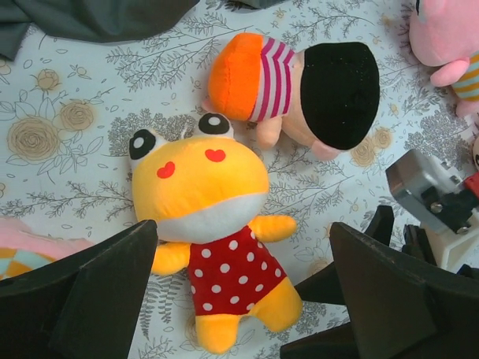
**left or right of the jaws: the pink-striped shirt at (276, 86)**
right

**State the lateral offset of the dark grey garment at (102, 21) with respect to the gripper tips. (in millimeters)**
left: 130 millimeters

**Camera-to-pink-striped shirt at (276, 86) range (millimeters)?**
about 283 millimeters

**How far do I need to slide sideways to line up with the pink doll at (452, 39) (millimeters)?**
right: 269 millimeters

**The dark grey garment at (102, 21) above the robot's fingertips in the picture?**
yes

